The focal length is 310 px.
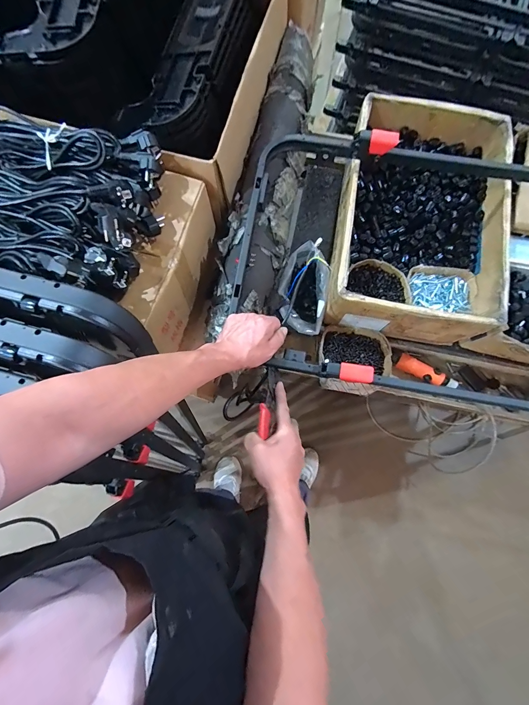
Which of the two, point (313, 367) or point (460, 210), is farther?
point (460, 210)

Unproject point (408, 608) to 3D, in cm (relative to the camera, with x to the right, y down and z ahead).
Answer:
(61.7, 109.4, 132.9)

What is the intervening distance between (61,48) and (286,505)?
0.81 meters

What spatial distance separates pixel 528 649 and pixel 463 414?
795mm

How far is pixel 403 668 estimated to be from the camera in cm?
118.0

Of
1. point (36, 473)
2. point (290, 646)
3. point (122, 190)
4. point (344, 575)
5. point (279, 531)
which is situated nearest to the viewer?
point (36, 473)

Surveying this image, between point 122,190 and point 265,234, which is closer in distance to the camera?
point 122,190

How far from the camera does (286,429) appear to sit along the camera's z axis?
51.3 cm

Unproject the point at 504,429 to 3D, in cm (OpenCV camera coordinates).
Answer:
(108.2, 34.8, 140.3)

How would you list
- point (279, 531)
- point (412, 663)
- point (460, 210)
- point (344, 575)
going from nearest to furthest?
point (279, 531) < point (460, 210) < point (412, 663) < point (344, 575)

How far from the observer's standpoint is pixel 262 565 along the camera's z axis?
408mm

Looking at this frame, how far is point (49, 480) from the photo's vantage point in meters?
0.30

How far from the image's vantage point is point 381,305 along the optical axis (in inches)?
24.98

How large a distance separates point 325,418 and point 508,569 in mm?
910

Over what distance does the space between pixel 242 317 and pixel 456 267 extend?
1.862 feet

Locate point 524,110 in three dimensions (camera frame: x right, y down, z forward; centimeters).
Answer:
(95.1, -88.5, 113.7)

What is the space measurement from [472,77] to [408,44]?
27.0 centimetres

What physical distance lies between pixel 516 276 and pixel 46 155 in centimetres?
103.8

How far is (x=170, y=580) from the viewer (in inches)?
11.76

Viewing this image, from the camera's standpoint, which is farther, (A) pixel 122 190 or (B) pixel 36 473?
(A) pixel 122 190

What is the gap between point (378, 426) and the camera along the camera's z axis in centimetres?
140.4

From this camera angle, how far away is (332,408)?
4.657 ft

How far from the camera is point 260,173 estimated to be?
0.64 m
